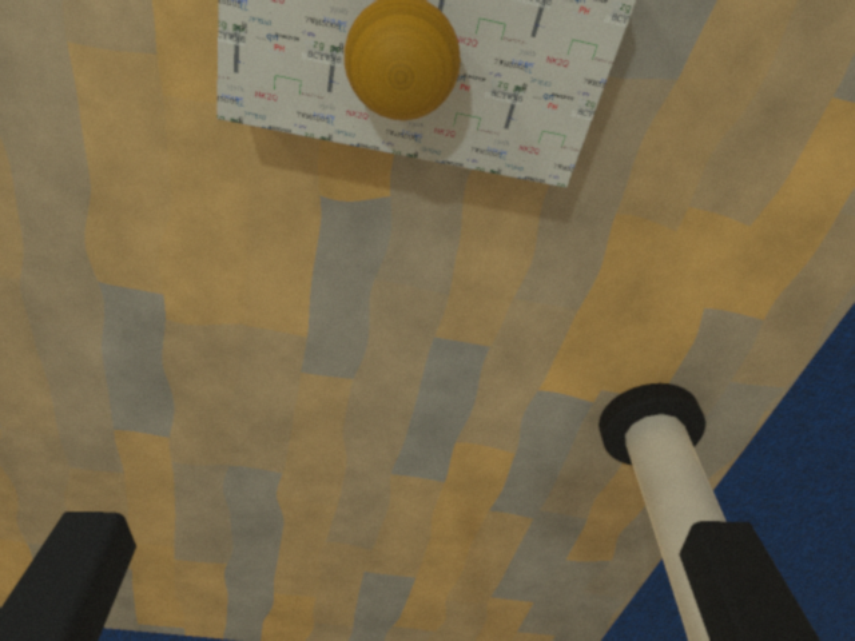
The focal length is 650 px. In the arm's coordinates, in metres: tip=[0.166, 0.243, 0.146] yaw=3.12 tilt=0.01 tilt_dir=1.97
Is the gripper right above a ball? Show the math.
Ball: at (402, 58)
Where the gripper would land: (417, 70)
Error right in the image: about -0.006 m
Error up in the image: about 0.005 m
Image right, in the arm's axes = (cos(yaw), sin(yaw)) = (cos(3.12), sin(3.12)) = (-1.000, 0.022)
Image up, in the arm's axes = (-sin(yaw), cos(yaw)) = (-0.022, -1.000)
Move = error right * image right + error up * image up = -0.006 * (-1.000, 0.022) + 0.005 * (-0.022, -1.000) = (0.006, -0.005) m
Target = tip + move = (0.166, 0.243) + (0.006, -0.005) = (0.172, 0.238) m
Distance to move = sqrt(0.006^2 + (-0.005)^2) = 0.008 m
Lined up (within 0.02 m)? 0.008 < 0.02, so yes
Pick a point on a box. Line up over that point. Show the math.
Box: at (490, 108)
Where the gripper would land: (417, 70)
Error right in the image: about 0.042 m
Error up in the image: about -0.036 m
Image right, in the arm's axes = (cos(yaw), sin(yaw)) = (cos(3.12), sin(3.12)) = (-1.000, 0.022)
Image up, in the arm's axes = (-sin(yaw), cos(yaw)) = (-0.022, -1.000)
Move = error right * image right + error up * image up = 0.042 * (-1.000, 0.022) + (-0.036) * (-0.022, -1.000) = (-0.041, 0.037) m
Target = tip + move = (0.166, 0.243) + (-0.041, 0.037) = (0.125, 0.280) m
Distance to move = sqrt((-0.041)^2 + 0.037^2) = 0.055 m
Already lined up (within 0.02 m)? 0.055 >= 0.02, so no
